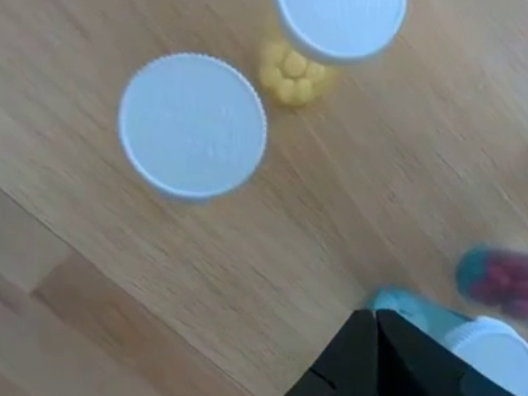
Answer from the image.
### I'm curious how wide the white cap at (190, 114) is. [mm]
about 26 millimeters

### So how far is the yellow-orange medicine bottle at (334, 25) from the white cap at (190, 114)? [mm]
about 32 millimeters

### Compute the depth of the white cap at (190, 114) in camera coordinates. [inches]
about 3.3 inches

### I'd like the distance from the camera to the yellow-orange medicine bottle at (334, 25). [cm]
about 8.9 centimeters

